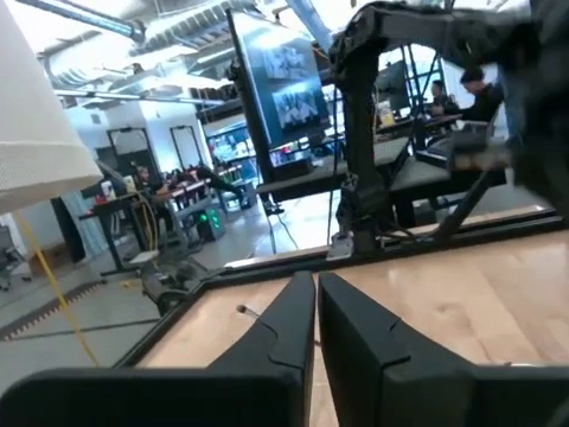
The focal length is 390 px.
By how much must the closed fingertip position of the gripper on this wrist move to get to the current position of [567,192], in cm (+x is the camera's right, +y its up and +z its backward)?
(22.3, 3.7, -20.8)

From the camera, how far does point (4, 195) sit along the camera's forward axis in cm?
11.9

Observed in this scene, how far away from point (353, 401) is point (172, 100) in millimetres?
5700

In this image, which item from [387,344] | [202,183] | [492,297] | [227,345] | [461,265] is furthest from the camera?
[202,183]

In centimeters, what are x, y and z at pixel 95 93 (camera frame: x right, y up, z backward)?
(-253.0, 160.9, -506.5)

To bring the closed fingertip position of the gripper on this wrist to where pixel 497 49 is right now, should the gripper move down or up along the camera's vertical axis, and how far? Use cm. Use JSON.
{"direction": "up", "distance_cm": 18.3}

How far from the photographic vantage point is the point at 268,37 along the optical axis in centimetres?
130.3

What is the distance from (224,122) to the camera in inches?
212.38

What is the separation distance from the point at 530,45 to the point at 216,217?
4678mm

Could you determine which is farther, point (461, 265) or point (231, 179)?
point (231, 179)

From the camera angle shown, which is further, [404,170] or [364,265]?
[404,170]

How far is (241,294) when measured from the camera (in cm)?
77.9

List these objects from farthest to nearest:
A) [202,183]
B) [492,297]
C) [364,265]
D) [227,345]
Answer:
[202,183]
[364,265]
[227,345]
[492,297]

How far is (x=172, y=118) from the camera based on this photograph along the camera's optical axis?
5299mm

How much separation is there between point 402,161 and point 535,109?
1045 millimetres

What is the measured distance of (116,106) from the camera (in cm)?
512.1

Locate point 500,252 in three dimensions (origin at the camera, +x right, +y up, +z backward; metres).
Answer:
(0.366, -0.065, -0.657)

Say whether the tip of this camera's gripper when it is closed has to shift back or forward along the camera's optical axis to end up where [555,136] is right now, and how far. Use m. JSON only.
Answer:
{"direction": "forward", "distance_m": 0.216}

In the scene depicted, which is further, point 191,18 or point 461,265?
point 191,18

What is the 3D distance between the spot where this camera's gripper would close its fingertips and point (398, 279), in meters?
0.584

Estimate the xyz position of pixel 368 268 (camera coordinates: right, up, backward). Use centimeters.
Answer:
(15.9, -10.5, -73.8)

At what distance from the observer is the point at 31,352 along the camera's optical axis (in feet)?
9.981

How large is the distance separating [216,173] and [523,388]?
211.52 inches

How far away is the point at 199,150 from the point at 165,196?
39.73 inches

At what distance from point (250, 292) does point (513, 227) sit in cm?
50.7

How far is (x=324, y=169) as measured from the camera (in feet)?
4.097

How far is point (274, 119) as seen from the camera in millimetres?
1256
